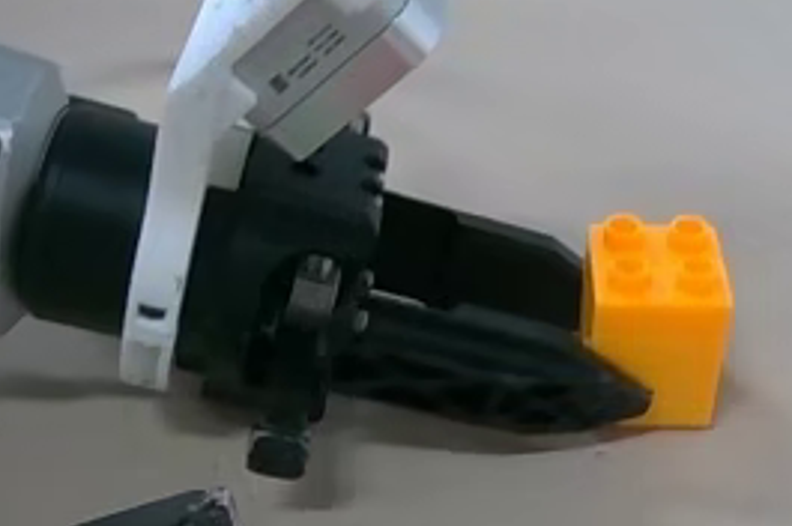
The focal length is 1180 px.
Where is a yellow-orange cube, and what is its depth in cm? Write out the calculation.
Position in the image: (659, 303)
Endpoints: (659, 225), (659, 425)
Size in the image = 425 − 225 = 200 px
Physical size ≈ 4.7 cm
Distance = focal length × physical size ÷ size in the image = 1180 × 4.7 ÷ 200 = 27.7 cm
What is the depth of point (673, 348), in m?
0.26
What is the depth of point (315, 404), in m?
0.24
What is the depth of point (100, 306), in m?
0.24
